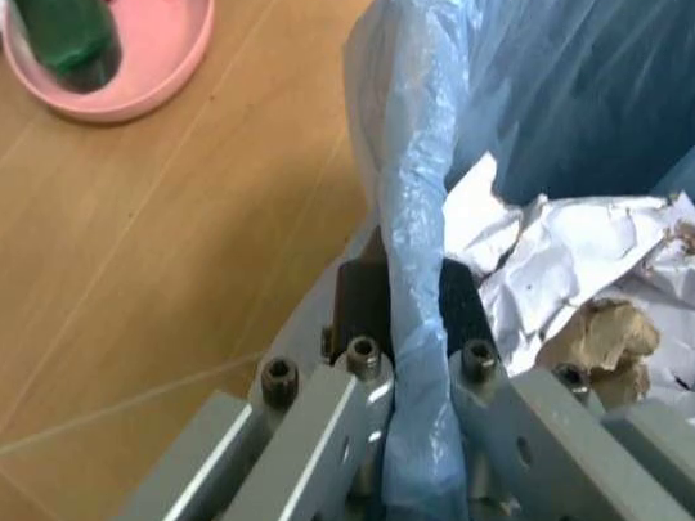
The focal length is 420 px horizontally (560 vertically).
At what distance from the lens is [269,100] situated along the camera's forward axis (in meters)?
0.449

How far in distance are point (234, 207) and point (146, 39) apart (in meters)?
0.182

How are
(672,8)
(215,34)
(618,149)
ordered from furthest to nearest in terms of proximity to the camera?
1. (215,34)
2. (618,149)
3. (672,8)

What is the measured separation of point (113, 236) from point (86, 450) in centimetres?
14.4

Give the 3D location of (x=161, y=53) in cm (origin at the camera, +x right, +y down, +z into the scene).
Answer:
(-19.9, -16.7, 44.7)

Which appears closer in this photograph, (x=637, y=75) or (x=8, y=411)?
(x=637, y=75)

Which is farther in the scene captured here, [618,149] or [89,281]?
[89,281]

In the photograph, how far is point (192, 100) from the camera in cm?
44.3

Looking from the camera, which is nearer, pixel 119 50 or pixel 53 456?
pixel 53 456

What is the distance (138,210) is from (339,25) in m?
0.269

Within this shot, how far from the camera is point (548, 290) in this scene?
159 mm

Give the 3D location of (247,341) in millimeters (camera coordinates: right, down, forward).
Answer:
(-90, 55, 380)

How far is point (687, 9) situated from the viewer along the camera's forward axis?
0.546ft

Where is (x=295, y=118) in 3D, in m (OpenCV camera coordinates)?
(-0.055, -0.114, 0.445)

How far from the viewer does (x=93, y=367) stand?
0.365 metres

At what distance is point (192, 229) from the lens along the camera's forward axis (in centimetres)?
40.4

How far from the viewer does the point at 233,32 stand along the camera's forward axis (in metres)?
0.471

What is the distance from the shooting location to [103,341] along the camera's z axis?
14.63 inches

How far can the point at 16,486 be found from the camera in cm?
33.8

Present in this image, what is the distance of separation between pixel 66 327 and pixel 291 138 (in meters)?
0.245

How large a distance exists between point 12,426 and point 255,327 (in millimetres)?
202

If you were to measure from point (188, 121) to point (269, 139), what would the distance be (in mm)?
86

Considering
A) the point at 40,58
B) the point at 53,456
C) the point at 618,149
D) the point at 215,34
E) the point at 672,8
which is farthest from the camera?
the point at 215,34
